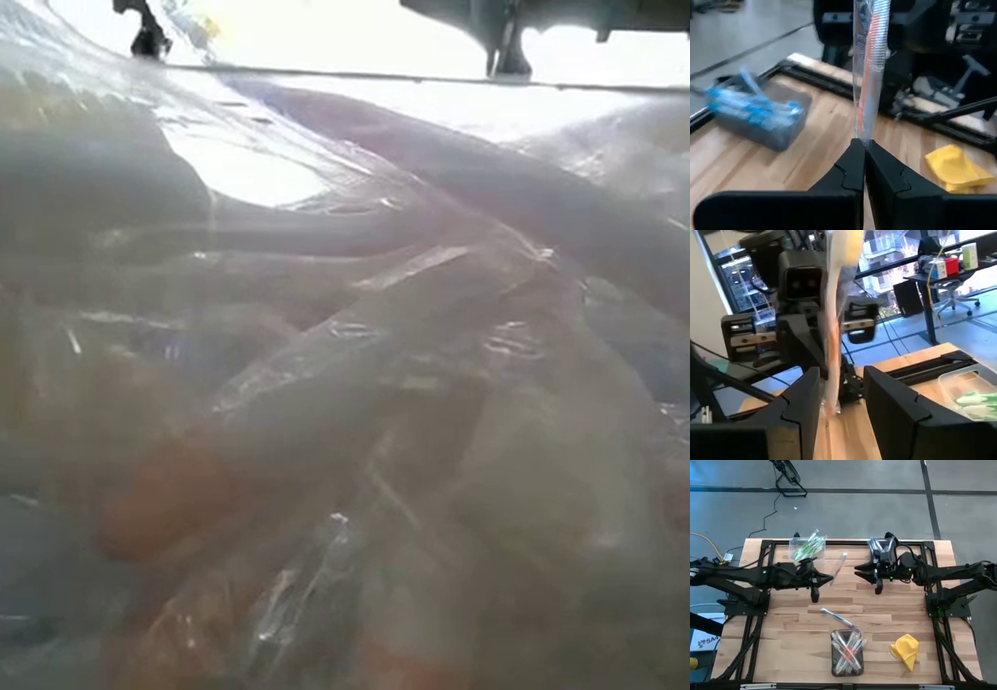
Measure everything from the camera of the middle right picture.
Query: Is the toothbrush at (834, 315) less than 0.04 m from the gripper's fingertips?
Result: Nope.
